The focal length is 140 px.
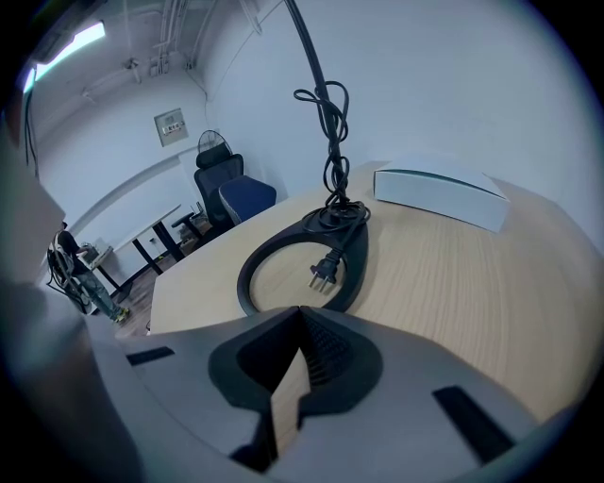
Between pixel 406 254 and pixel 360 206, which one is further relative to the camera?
pixel 360 206

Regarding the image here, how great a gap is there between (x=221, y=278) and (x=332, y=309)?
0.16 meters

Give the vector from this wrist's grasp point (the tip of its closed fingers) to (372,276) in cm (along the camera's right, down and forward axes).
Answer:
(8.0, -1.1, 3.4)

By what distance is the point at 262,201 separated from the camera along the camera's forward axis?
0.84 meters

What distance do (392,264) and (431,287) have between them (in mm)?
49

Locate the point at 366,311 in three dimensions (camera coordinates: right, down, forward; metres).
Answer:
(0.056, 0.066, 0.112)

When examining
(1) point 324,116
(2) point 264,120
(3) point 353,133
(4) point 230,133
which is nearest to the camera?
(1) point 324,116

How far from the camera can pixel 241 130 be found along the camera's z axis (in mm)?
1374

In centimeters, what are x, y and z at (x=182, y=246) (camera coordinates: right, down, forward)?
(-182.6, 13.5, 178.0)

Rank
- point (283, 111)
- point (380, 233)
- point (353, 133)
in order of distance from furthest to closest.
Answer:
point (283, 111) > point (353, 133) > point (380, 233)

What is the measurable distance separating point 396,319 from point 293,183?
4.371 ft

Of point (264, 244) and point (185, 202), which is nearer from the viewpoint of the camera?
point (264, 244)

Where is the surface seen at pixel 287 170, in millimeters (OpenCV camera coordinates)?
(-147, -623, 1238)

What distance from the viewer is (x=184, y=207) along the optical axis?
1933 millimetres

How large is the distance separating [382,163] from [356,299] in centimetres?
70.4

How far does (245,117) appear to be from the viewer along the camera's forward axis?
1194mm

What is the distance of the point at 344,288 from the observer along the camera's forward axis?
0.410ft

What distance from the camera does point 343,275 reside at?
0.15m

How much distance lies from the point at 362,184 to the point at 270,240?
1.040ft

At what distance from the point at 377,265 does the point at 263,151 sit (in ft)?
5.14

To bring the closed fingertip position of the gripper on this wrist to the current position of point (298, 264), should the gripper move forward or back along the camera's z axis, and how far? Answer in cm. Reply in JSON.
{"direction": "forward", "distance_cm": 7.0}

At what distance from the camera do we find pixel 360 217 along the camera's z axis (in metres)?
0.19

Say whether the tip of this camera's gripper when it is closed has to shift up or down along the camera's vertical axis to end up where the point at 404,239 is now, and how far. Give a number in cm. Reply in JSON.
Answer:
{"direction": "up", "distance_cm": 5.1}

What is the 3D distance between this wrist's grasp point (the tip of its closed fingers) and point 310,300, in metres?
0.03

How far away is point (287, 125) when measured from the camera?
95.3 centimetres

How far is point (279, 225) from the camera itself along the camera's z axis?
0.27 meters

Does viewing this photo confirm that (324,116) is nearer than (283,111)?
Yes
